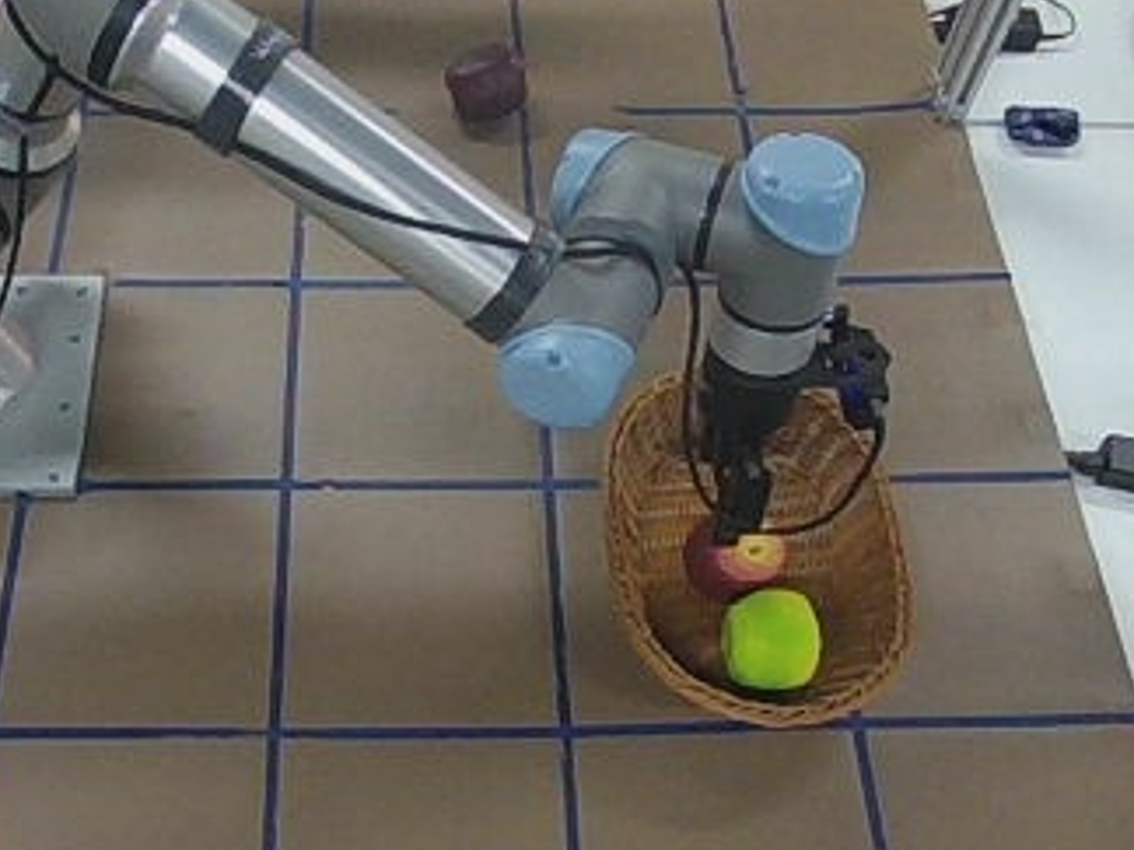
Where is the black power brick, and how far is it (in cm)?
(1121, 459), 126.4 cm
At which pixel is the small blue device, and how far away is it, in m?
(1023, 124), 1.495 m
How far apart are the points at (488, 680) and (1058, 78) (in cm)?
109.2
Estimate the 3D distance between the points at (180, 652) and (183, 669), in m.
0.019
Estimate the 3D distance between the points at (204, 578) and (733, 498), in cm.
46.3
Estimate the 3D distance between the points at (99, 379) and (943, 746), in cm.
82.2
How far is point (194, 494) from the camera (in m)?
1.181
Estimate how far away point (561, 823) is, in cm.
102.5
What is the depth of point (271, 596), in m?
1.126
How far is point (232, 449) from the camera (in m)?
1.202
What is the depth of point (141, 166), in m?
1.386
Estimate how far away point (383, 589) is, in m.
1.132
